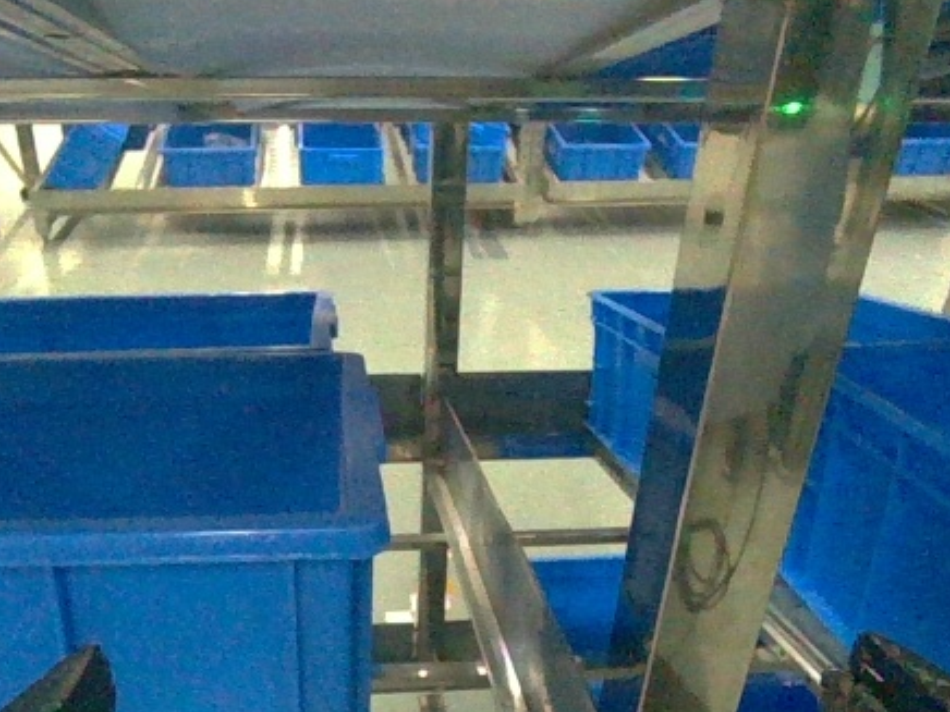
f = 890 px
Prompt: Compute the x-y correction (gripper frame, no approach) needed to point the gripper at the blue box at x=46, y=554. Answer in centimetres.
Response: The gripper should go 15.0 centimeters left and 14.2 centimeters down.

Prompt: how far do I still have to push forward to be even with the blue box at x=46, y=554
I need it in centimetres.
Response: About 20.9 centimeters, forward only.

